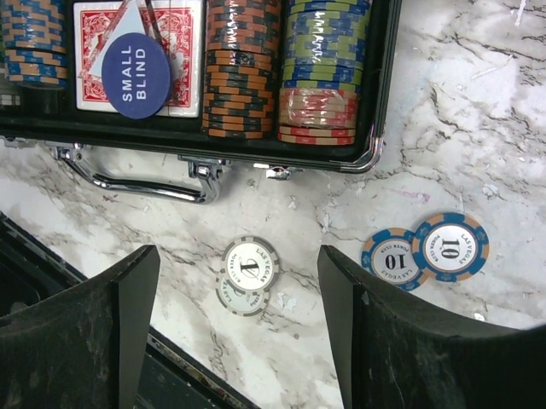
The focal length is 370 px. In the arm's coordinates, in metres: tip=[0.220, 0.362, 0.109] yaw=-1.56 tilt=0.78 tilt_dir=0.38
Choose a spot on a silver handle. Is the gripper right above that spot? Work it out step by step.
Silver handle: at (204, 170)
Going straight down, the gripper lands at: (294, 214)
Gap right in the picture ≈ -0.045 m
Gap up in the picture ≈ 0.028 m
Picture right, in the arm's axes = (cos(yaw), sin(yaw)) = (cos(-1.56), sin(-1.56)) = (0.011, -1.000)
Picture up, in the arm's axes = (-sin(yaw), cos(yaw)) = (1.000, 0.011)
Move = gap right * picture right + gap up * picture up = -0.045 * (0.011, -1.000) + 0.028 * (1.000, 0.011) = (0.028, 0.045) m
Target = tip + move = (0.220, 0.362) + (0.028, 0.045) = (0.248, 0.407) m
Length of the move = sqrt(0.028^2 + 0.045^2) = 0.053 m
Lined up (within 0.02 m)? 0.053 >= 0.02, so no
